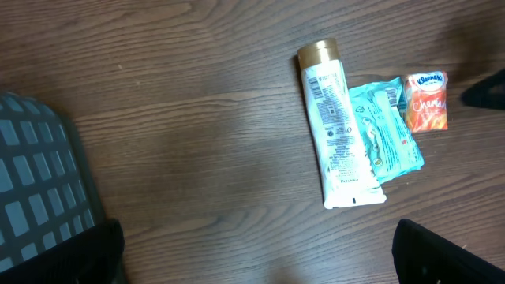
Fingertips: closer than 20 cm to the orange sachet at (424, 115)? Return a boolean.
false

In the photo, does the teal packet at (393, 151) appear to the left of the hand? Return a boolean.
false

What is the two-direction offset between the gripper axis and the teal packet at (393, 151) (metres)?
0.175 m to the right; 0.077 m down

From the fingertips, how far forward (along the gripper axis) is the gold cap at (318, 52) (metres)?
0.240 m

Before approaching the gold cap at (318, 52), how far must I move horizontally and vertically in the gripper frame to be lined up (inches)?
2.9 in to the right; 1.4 in up

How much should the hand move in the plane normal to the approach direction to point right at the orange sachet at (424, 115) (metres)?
0.211 m to the right; 0.035 m down

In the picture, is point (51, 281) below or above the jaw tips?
below

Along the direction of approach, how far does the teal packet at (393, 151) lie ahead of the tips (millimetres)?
212 mm

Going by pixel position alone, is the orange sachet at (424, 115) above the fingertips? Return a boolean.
true

